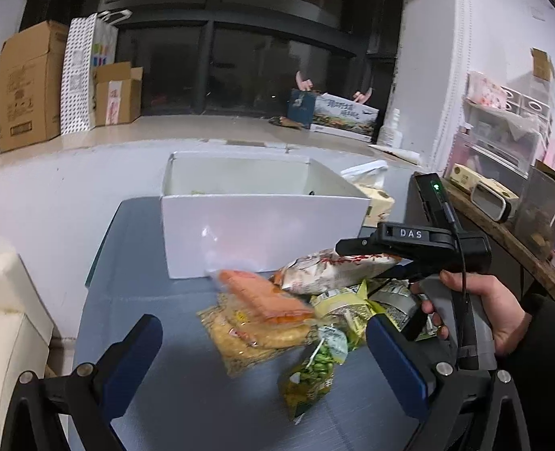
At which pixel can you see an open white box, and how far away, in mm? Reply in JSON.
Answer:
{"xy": [262, 231], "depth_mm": 311}

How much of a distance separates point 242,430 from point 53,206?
1.980 feet

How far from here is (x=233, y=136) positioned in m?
0.550

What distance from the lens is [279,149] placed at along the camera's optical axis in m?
0.556

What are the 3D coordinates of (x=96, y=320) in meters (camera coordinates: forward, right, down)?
(0.216, -0.209, 0.106)

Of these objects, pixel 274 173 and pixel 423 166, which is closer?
pixel 274 173

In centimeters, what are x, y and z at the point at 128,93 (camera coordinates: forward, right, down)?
(59.7, -46.0, -43.0)

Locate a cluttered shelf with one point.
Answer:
[512,191]

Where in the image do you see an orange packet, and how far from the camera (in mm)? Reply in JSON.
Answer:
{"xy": [267, 296], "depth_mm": 235}

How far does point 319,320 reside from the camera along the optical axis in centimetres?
23.2

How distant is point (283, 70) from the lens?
95.0cm

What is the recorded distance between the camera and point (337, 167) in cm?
63.0

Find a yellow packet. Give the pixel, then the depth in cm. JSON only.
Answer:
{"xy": [254, 340], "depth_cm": 20.8}

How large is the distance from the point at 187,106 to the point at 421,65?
95.3 cm

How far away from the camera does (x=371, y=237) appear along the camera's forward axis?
8.69 inches

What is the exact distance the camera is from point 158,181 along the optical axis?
491 millimetres

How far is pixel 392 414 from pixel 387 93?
1.142m

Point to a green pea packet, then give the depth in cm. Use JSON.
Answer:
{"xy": [311, 376], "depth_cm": 17.9}

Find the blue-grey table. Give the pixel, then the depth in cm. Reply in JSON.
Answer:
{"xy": [198, 416], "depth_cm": 16.0}

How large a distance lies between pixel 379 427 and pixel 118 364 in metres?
0.241

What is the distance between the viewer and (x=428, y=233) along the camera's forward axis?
7.73 inches

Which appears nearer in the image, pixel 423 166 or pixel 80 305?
pixel 80 305
